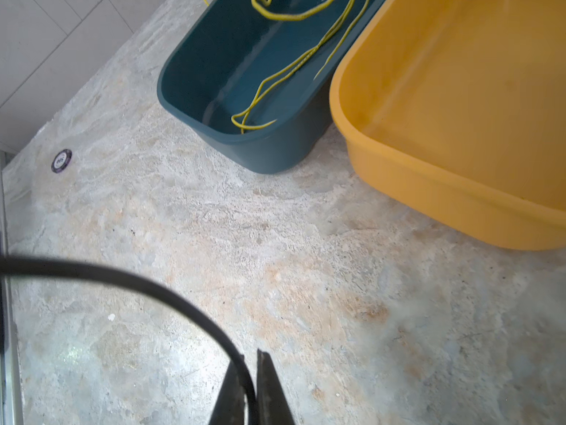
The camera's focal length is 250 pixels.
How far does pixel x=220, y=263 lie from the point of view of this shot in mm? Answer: 212 mm
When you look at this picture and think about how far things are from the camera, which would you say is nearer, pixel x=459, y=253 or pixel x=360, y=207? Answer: Pixel x=459, y=253
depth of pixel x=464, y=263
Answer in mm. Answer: 170 mm
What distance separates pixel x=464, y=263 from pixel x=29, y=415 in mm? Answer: 398 mm
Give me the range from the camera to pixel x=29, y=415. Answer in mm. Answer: 201 mm
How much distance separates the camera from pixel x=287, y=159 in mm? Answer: 204 mm
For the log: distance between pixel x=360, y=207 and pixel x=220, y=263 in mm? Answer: 125 mm
